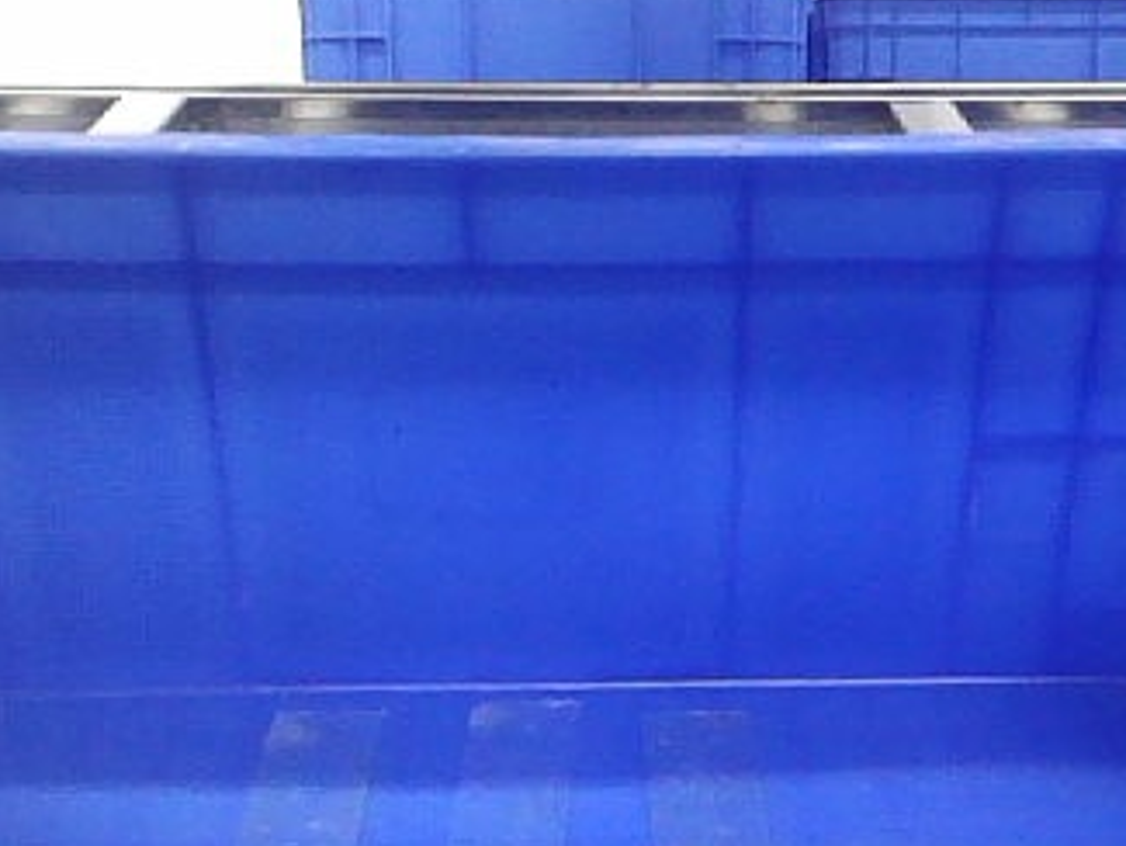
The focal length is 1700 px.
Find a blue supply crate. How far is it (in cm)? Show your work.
Pixel: (400, 5)
Opposite edges: (303, 8), (808, 8)
Size in the image = 808 - 303 = 505 px
Real size ≈ 44.0 cm
Distance from the camera = focal length · real size / size in the image = 1700 · 44.0 / 505 = 148.1 cm
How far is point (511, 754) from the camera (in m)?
0.465
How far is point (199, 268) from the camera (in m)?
0.429
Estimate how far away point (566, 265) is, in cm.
43.2
